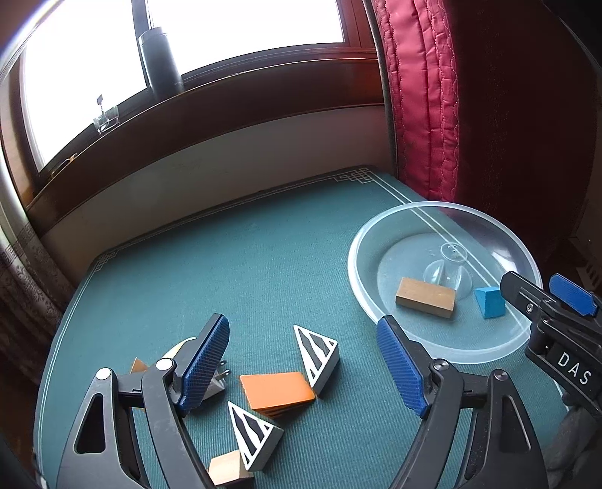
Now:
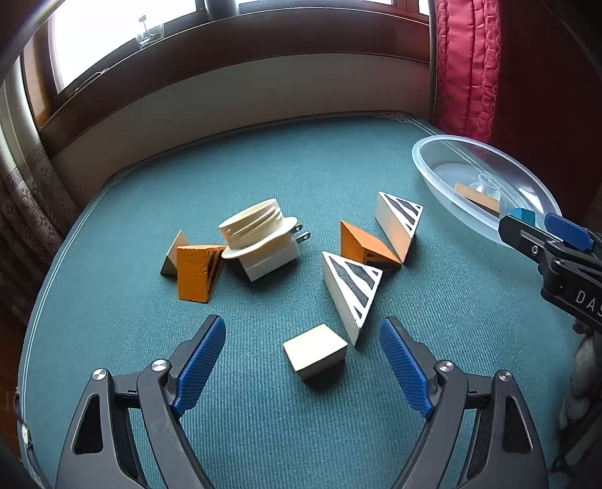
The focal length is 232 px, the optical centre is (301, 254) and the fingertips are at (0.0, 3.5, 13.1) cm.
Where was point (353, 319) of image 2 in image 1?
[243, 462]
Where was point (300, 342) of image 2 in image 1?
[221, 461]
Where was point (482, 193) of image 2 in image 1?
[436, 281]
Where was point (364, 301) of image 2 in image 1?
[253, 450]
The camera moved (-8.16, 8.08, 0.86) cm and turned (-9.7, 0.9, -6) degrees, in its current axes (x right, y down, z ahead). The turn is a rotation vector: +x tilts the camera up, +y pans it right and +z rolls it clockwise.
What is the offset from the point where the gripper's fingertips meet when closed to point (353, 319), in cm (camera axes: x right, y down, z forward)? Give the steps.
Same point in image 1: (243, 462)
Lens distortion: too large to triangulate
Estimated depth ≈ 12.0 cm
Right of the camera ≈ 2.8 cm
Down from the camera ≈ 3.5 cm
Offset = (right, down, depth) - fingertips = (2.8, 3.5, 12.0) - (0.0, 3.5, 13.1) = (2.8, 0.0, -1.1) cm
If I closed now, would that point be between the fingertips? maybe
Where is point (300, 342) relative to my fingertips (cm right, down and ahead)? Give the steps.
Same point in image 1: (221, 461)
Lens distortion: too large to triangulate
Estimated depth ≈ 13.2 cm
Right of the camera ≈ -0.1 cm
Down from the camera ≈ 5.3 cm
Offset = (right, down, depth) - fingertips = (-0.1, 5.3, 13.2) - (0.0, 3.5, 13.1) = (-0.1, 1.8, 0.1) cm
If I closed now, would that point be between the fingertips? maybe
